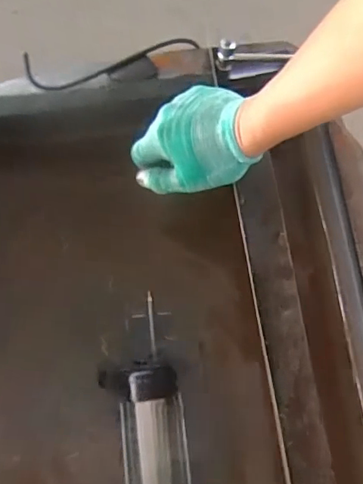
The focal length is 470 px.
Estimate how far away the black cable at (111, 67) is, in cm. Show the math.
Edges: (23, 63), (199, 47)
Actual size ~ 20.7 cm
Size in pixels = sqrt((199 - 23)**2 + (63 - 47)**2) = 177 px
Depth = focal length * actual size / size in pixels = 470 * 20.7 / 177 = 55.0 cm
